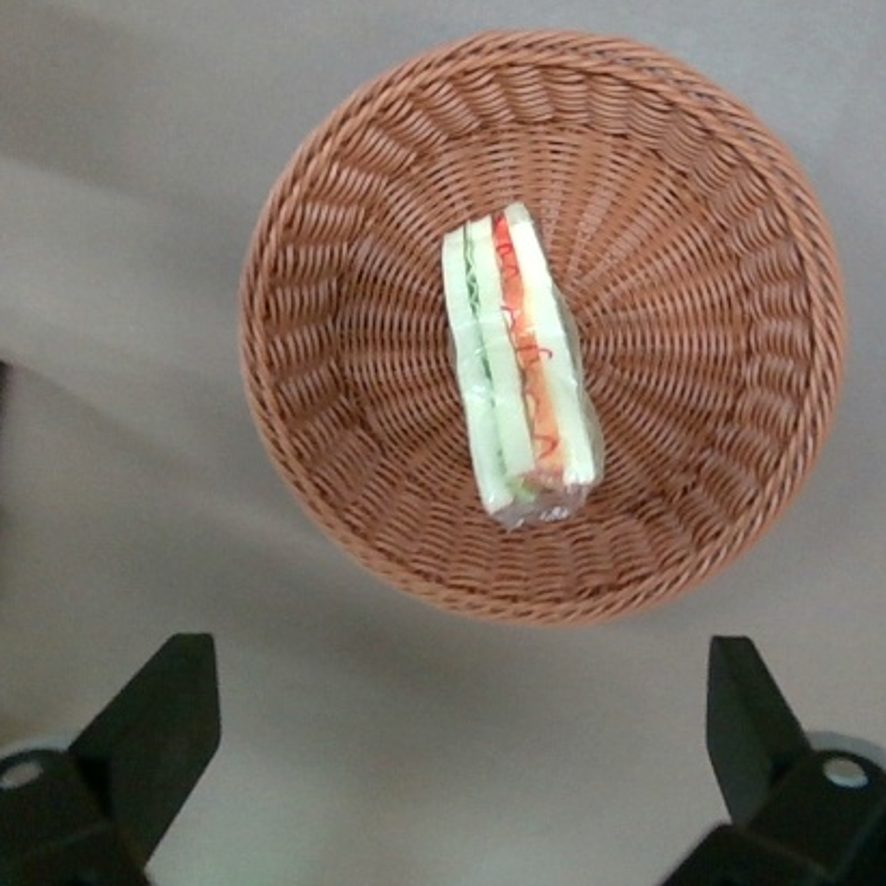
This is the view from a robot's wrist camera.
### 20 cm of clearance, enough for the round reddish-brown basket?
no

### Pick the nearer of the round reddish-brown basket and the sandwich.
the sandwich

